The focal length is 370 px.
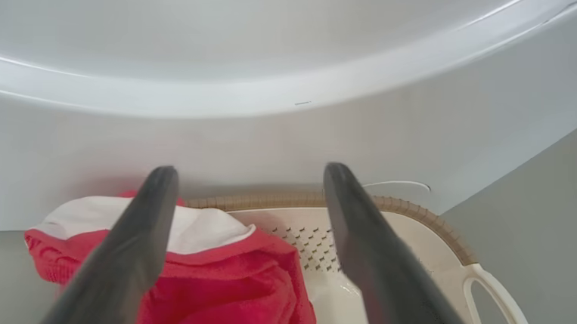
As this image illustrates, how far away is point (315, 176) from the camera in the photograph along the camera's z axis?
0.317 m

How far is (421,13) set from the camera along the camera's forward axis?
189 millimetres

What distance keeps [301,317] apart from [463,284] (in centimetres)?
12.0

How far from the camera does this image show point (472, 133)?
0.936ft

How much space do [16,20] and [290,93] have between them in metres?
0.149

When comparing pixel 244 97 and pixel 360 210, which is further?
pixel 244 97

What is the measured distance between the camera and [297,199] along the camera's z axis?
0.323 m

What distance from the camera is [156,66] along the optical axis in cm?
19.6

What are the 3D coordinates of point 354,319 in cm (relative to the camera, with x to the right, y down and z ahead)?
(6.5, 15.9, 40.6)

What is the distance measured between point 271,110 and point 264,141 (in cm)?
3.3

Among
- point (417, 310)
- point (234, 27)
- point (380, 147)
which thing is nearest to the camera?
point (417, 310)

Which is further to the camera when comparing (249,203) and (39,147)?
(249,203)

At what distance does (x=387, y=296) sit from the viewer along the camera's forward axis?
71mm

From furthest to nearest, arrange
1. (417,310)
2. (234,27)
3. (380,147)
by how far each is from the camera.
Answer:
(380,147)
(234,27)
(417,310)

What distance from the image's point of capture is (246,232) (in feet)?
0.897

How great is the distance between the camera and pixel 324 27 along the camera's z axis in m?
0.191

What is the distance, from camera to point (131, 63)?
191 mm

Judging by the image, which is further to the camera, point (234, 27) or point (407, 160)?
point (407, 160)

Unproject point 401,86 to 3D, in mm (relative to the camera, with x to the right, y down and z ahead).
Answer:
(65, -44, 218)

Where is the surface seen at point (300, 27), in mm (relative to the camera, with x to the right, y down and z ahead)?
(7, -70, 189)

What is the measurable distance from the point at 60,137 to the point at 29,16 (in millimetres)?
84

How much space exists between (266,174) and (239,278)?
0.259ft

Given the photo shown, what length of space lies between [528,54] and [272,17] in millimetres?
141
